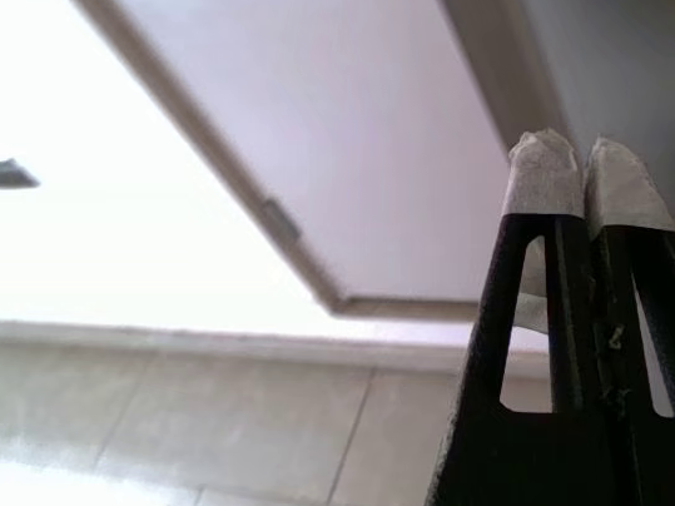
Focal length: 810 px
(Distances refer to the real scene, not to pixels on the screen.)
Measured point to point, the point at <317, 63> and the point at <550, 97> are 0.76 m apart.
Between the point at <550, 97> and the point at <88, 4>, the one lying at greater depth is the point at <88, 4>.
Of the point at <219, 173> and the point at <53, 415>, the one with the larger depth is the point at <53, 415>.
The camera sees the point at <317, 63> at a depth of 1.10 m.
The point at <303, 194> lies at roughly 1.38 m from the camera.
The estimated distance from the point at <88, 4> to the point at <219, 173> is 0.33 m.
